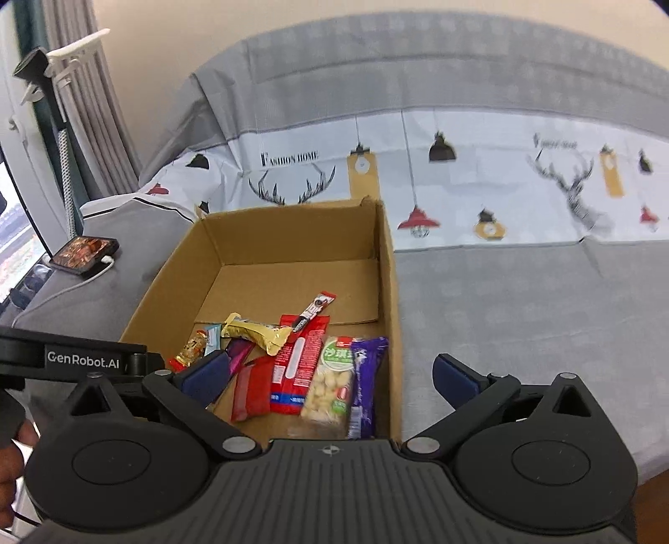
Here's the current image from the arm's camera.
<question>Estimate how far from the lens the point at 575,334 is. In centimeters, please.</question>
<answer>32.8</answer>
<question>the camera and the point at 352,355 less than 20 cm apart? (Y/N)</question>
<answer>N</answer>
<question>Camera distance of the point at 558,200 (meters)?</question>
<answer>0.506</answer>
